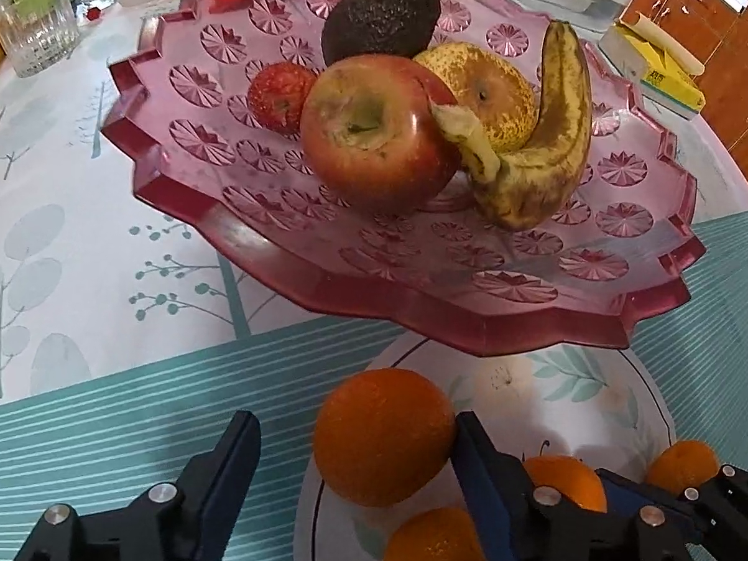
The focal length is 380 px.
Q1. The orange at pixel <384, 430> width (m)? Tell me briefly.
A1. Side to side, the width of the orange at pixel <384, 430> is about 0.042 meters.

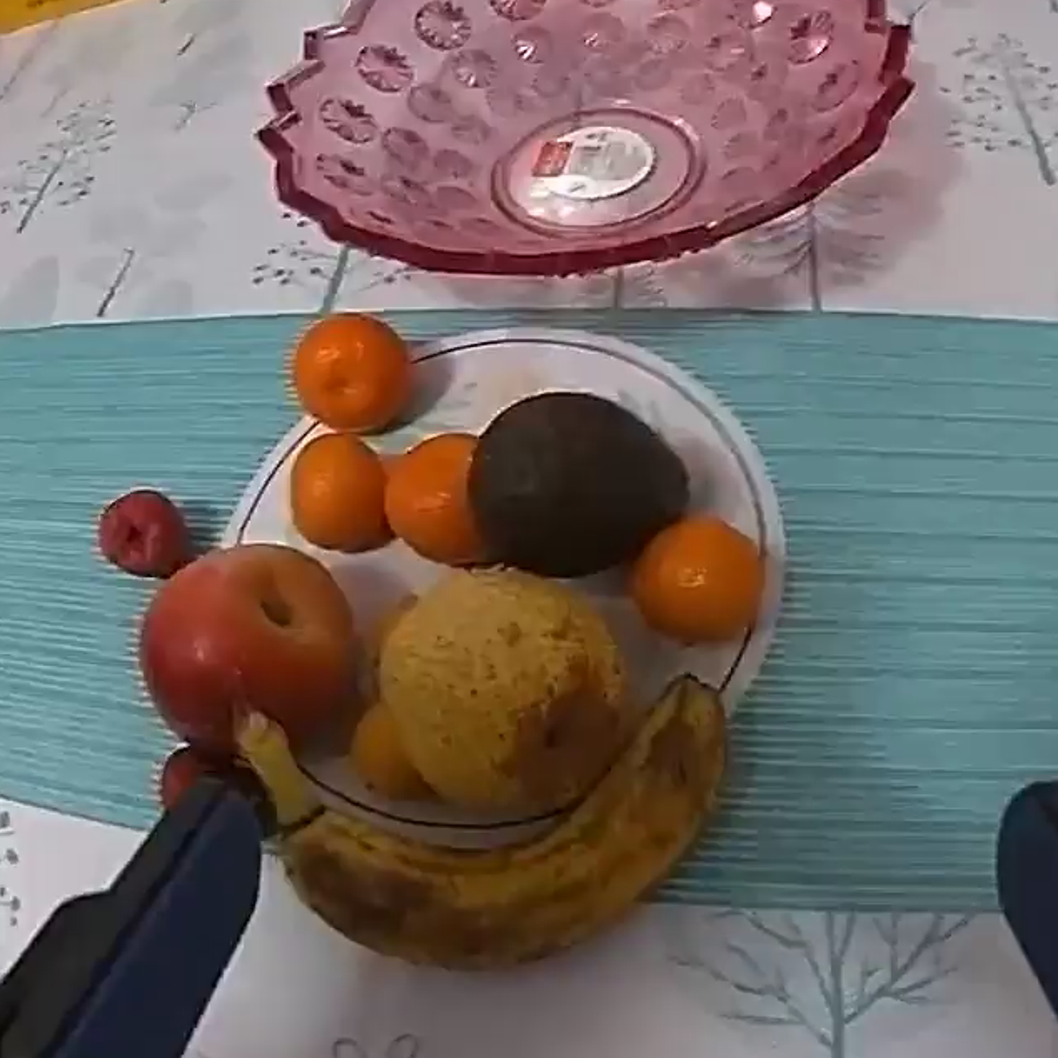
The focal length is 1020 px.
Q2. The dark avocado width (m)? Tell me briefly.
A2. Side to side, the width of the dark avocado is about 0.067 meters.

